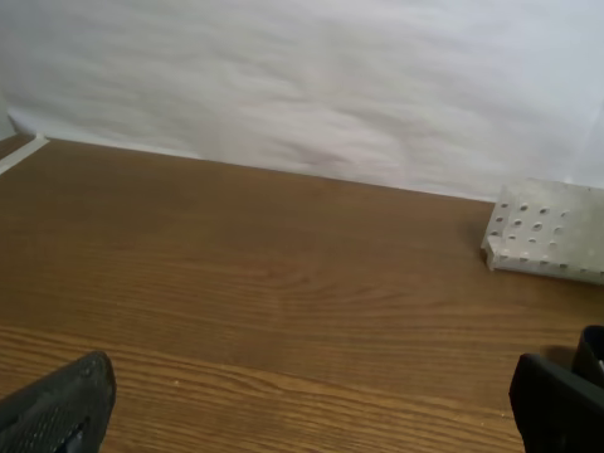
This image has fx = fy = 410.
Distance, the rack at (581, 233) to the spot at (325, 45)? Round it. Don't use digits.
Thirty-eight centimetres

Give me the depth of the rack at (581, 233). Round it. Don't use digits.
Forty-two centimetres

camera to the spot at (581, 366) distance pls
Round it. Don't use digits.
Thirty centimetres

